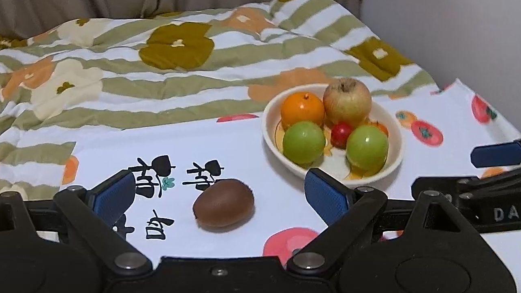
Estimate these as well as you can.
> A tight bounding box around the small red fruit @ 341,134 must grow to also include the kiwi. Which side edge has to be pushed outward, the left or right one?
Left
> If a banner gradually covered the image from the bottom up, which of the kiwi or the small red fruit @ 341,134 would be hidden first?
The kiwi
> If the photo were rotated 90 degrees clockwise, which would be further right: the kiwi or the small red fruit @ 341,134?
The small red fruit
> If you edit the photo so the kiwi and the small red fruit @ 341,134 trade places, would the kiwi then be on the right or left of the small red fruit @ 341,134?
Right
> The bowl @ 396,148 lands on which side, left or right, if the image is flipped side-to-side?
Left
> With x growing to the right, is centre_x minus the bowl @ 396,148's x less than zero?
Yes
